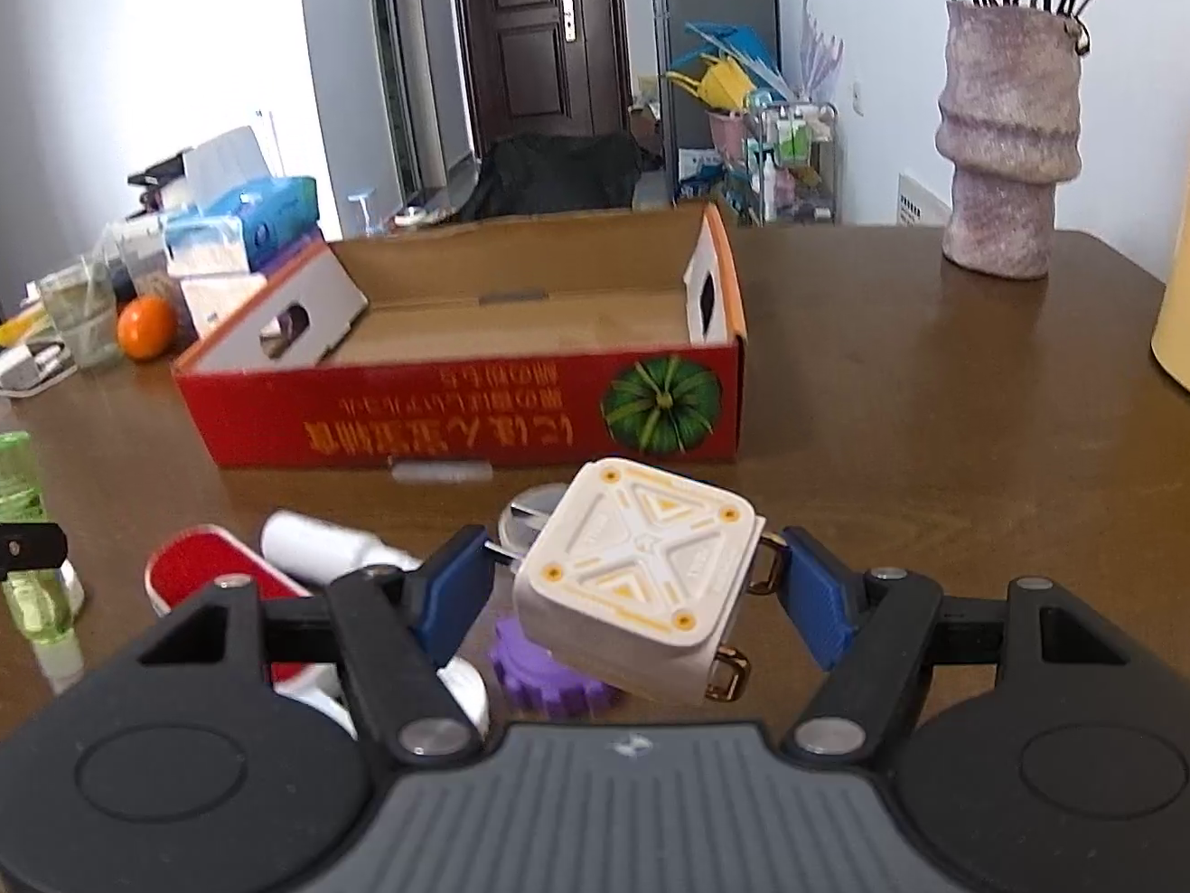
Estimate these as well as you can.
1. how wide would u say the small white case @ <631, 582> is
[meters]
0.039
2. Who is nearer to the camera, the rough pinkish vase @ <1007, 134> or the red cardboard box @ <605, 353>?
red cardboard box
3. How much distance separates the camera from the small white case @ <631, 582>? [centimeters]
11.7
